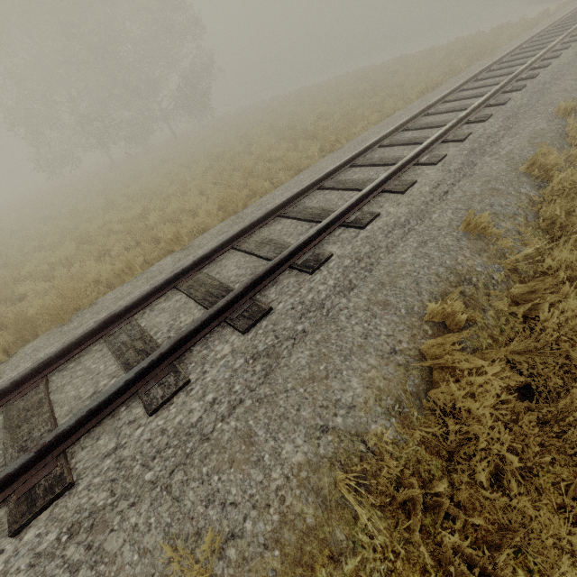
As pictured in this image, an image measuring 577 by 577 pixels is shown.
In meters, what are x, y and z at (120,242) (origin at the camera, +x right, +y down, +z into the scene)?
(-4.93, -1.36, 8.46)

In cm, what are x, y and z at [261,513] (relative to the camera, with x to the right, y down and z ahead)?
(-19, 163, 209)

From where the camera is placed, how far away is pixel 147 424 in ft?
9.12

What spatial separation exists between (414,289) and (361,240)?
1.20m

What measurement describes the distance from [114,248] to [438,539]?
28.1 feet

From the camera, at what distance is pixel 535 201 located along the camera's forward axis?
4.28 m

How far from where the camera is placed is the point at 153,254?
682 cm

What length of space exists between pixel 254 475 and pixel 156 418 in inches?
45.2

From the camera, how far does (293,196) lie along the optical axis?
19.3 feet

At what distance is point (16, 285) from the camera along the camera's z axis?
884 centimetres

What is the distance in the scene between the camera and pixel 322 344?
311 centimetres

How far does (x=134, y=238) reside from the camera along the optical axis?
8578 millimetres

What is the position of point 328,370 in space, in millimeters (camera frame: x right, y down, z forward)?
(394, 809, 2830)

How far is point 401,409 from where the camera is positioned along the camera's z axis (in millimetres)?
2527

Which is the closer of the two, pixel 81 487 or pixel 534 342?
pixel 81 487

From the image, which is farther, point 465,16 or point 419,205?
point 465,16

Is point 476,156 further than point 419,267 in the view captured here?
Yes

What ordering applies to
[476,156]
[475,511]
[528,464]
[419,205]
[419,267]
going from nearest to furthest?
[528,464] → [475,511] → [419,267] → [419,205] → [476,156]

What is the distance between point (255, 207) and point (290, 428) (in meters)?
5.64

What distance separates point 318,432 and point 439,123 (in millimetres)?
8159

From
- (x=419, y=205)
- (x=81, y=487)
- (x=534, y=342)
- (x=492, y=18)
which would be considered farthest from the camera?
(x=492, y=18)

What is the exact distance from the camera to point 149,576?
1.97m

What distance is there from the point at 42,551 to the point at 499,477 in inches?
139
